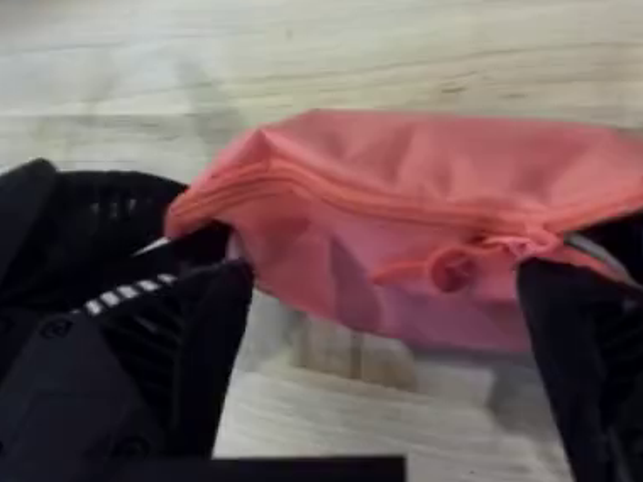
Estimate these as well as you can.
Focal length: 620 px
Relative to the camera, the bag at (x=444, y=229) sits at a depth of 0.21 m.
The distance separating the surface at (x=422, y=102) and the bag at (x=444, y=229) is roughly 0.11 m.
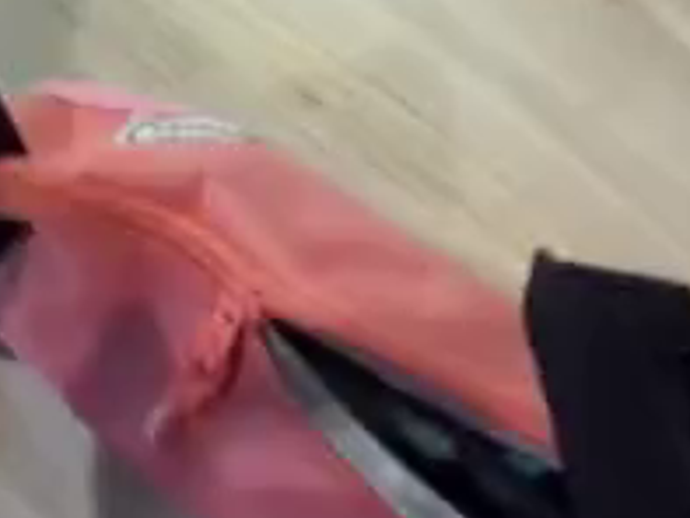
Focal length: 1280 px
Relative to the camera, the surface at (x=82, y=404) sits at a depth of 0.34 m.
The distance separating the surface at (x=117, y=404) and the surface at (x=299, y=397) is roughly 0.06 m.
